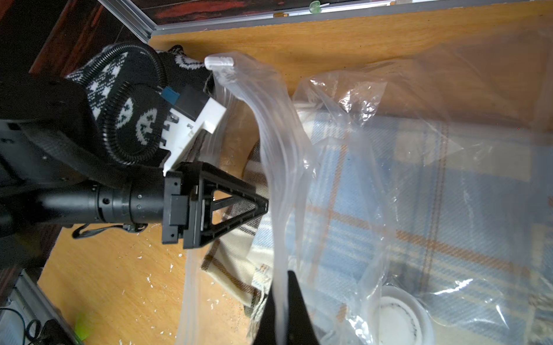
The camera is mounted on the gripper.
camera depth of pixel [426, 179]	8 inches
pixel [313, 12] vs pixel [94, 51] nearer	pixel [313, 12]
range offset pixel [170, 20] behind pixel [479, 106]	13 inches
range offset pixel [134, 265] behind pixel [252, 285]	5 inches
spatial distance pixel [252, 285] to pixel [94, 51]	28 inches
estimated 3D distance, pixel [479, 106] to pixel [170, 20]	29 inches
